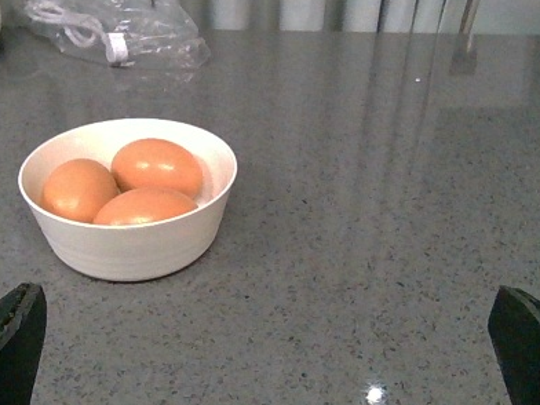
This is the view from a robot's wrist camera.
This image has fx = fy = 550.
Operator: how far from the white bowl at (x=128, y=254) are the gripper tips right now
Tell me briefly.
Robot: Distance from the fingertips to the white bowl: 17.8 cm.
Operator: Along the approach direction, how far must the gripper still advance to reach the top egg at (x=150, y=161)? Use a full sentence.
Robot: The remaining forward travel before the fingers are even with the top egg at (x=150, y=161) is 21.4 cm.
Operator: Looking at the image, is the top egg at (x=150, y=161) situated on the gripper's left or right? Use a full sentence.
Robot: The side of the gripper that the top egg at (x=150, y=161) is on is the left.
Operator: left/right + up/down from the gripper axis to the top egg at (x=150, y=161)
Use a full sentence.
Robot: The in-plane displacement from the gripper axis to the top egg at (x=150, y=161) amounts to 4.7 cm to the left and 8.6 cm down.
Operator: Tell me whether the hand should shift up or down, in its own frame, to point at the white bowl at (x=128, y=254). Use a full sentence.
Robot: In gripper coordinates, pointing straight at the white bowl at (x=128, y=254) requires the gripper to move down.
